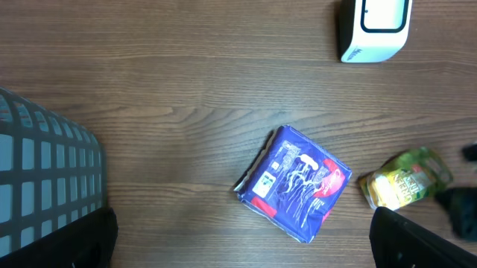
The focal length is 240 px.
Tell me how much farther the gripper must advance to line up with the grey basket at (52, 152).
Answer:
129 mm
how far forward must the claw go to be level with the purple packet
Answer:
199 mm
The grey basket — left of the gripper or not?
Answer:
yes
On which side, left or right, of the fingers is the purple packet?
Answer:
right
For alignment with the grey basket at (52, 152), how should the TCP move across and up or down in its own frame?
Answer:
left by 180 mm, then down by 44 mm
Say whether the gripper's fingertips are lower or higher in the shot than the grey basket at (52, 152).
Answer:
lower
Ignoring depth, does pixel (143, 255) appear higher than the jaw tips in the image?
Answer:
no
